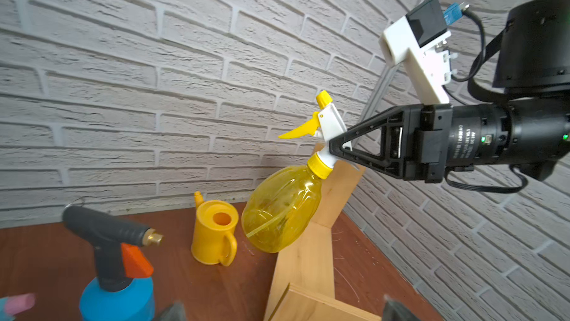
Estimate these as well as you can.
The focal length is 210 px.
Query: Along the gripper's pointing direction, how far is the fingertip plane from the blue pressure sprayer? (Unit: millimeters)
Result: Approx. 138 mm
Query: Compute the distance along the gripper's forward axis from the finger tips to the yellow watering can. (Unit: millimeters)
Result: Approx. 315 mm
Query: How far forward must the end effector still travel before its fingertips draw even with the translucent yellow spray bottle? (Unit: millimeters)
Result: Approx. 165 mm
